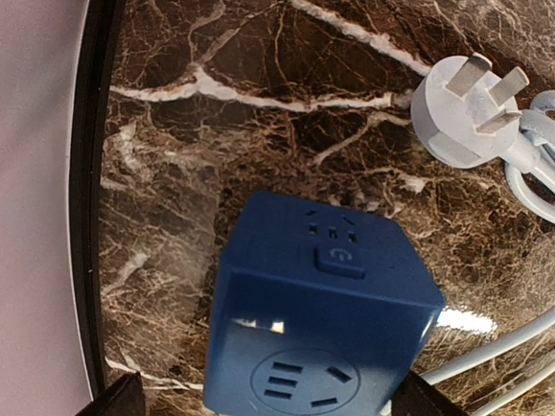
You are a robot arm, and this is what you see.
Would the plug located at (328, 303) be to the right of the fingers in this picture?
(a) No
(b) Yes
(b) Yes
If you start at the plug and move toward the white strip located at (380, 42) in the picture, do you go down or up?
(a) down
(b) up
(b) up
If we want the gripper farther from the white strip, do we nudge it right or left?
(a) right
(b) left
(b) left
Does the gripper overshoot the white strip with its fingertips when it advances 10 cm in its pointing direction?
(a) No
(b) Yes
(b) Yes
